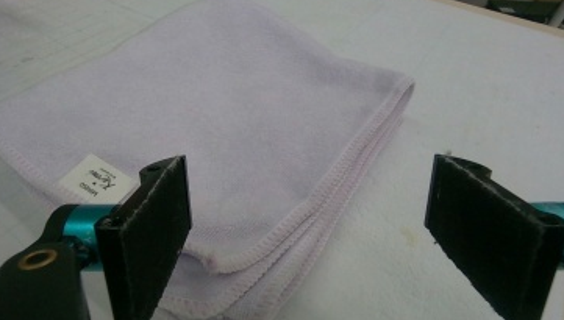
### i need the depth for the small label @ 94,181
That's 0.142 m.

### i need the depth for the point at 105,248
That's 0.063 m.

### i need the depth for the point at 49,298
That's 0.049 m.

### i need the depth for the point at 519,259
That's 0.068 m.

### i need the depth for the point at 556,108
That's 0.260 m.

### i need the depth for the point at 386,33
That's 0.326 m.

